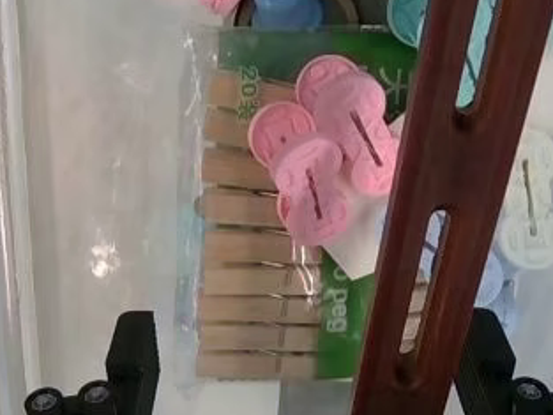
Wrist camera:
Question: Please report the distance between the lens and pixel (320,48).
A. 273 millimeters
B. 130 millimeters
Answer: A. 273 millimeters

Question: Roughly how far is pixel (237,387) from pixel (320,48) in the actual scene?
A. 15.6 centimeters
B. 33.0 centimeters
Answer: A. 15.6 centimeters

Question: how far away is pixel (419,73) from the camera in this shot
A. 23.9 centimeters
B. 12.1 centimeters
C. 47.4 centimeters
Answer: B. 12.1 centimeters

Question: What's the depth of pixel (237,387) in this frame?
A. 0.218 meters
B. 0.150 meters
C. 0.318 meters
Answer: C. 0.318 meters

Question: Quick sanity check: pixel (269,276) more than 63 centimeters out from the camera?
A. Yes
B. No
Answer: B. No

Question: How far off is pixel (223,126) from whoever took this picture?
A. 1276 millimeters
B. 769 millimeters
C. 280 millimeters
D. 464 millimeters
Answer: C. 280 millimeters

